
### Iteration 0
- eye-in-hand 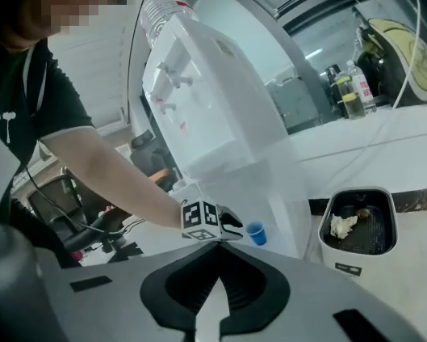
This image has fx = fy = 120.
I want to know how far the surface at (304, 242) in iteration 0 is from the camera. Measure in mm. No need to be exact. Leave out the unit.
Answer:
322
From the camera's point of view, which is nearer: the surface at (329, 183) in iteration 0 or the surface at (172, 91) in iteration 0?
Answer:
surface at (172, 91) in iteration 0

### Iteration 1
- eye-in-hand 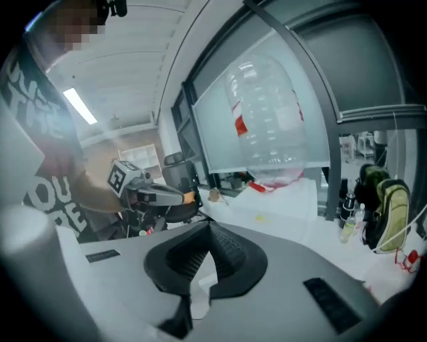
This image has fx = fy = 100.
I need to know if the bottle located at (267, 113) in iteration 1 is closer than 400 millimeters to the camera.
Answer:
Yes.
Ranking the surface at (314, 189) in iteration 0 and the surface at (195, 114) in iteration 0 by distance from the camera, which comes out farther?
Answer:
surface at (314, 189) in iteration 0
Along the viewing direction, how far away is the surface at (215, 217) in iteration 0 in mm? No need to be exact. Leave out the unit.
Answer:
268
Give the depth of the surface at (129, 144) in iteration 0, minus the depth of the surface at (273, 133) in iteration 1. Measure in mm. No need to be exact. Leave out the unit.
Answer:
2771
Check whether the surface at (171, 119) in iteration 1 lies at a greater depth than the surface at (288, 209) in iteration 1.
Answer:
Yes.
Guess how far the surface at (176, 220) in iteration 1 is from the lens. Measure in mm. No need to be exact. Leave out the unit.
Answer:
1056
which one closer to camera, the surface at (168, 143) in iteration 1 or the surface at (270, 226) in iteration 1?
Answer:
surface at (270, 226) in iteration 1
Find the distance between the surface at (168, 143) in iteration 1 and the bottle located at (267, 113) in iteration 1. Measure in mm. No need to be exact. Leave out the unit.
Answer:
2591
